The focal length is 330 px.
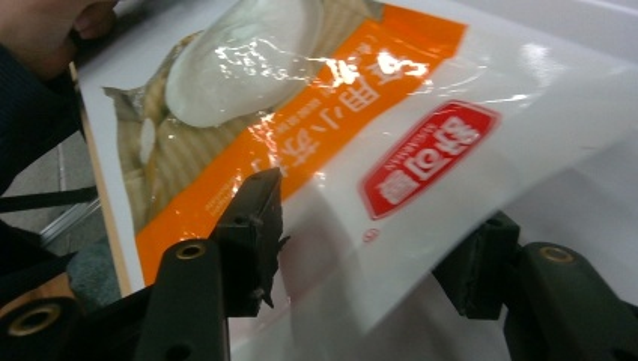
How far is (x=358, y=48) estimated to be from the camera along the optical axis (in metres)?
0.127

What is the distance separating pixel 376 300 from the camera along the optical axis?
0.090 m

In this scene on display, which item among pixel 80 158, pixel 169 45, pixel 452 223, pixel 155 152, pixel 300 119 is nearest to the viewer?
pixel 452 223

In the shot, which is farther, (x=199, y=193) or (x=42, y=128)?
(x=42, y=128)

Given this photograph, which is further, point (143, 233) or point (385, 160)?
point (143, 233)

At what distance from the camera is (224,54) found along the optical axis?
5.78 inches

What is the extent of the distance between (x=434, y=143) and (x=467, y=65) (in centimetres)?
3.1

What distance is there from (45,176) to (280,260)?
1.588 m

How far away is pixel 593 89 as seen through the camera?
8.8cm

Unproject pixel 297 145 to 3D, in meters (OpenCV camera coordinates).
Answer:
(-0.008, -0.014, 0.124)

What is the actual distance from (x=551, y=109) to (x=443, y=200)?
3.9 cm

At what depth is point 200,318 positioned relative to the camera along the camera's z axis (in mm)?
53

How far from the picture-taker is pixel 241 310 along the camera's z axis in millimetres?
77

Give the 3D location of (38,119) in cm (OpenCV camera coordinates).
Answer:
(-21.9, -4.9, 25.4)

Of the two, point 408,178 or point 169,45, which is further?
point 169,45

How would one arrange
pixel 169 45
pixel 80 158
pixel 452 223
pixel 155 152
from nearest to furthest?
pixel 452 223 < pixel 155 152 < pixel 169 45 < pixel 80 158

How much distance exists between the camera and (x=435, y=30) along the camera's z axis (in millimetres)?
116

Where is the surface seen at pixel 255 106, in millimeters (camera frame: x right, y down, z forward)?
(-27, -32, 139)

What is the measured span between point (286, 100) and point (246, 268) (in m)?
0.080

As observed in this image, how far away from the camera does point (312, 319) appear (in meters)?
0.096

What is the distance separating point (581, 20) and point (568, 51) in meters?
0.017

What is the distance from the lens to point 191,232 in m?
0.129

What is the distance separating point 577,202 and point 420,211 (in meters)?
0.049
